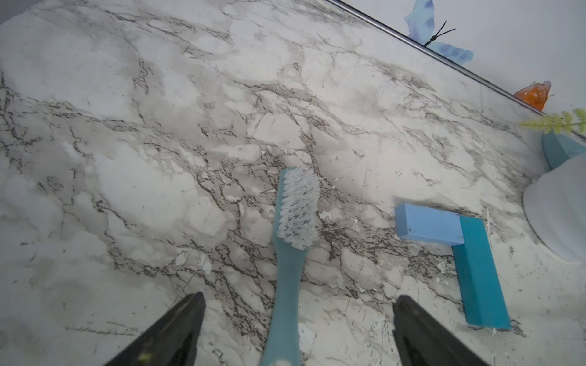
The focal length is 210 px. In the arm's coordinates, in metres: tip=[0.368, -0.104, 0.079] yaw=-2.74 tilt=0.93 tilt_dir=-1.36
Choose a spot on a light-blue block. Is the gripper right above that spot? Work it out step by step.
Light-blue block: at (424, 224)
Where the gripper would land: (273, 297)
Offset right in the picture ≈ 0.137 m
Offset up in the picture ≈ 0.057 m
Picture right, in the arm's axes = (cos(yaw), sin(yaw)) = (cos(-2.74), sin(-2.74)) = (-0.920, -0.391)
Picture up, in the arm's axes = (-sin(yaw), cos(yaw)) = (0.391, -0.920)
Move = offset right × picture right + offset up × picture up = 0.137 × (-0.920, -0.391) + 0.057 × (0.391, -0.920) = (-0.104, -0.106) m
Goal = tip + move = (0.368, -0.104) + (-0.104, -0.106) = (0.264, -0.210) m
Length of the move = √((-0.104)² + (-0.106)²) = 0.148 m
Lined up (within 0.02 m)? 0.148 ≥ 0.02, so no
